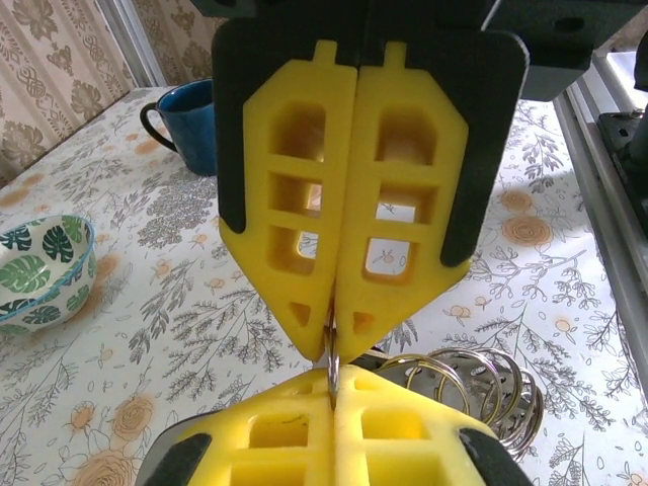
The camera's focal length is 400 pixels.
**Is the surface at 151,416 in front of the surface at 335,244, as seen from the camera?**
no

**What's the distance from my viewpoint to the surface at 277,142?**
3.0 in

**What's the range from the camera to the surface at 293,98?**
2.7 in

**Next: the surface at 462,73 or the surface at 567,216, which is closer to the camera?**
the surface at 462,73

